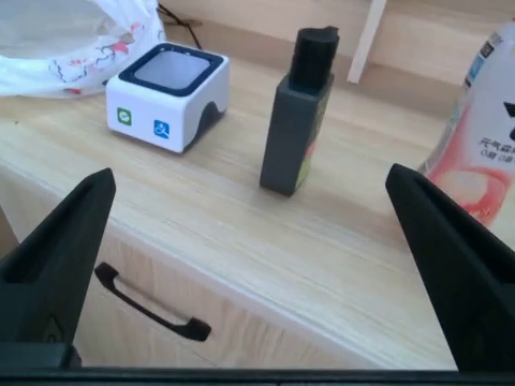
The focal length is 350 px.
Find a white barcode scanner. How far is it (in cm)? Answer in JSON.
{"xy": [168, 95], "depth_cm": 33.8}
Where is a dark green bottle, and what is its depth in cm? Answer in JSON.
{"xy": [298, 116], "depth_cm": 27.3}
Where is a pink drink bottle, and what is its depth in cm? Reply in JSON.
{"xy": [500, 102], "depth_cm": 20.8}
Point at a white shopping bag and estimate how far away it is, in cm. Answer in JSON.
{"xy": [26, 43], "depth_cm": 55.3}
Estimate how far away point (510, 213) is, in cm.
33.2
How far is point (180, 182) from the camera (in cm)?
33.7
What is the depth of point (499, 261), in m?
0.08
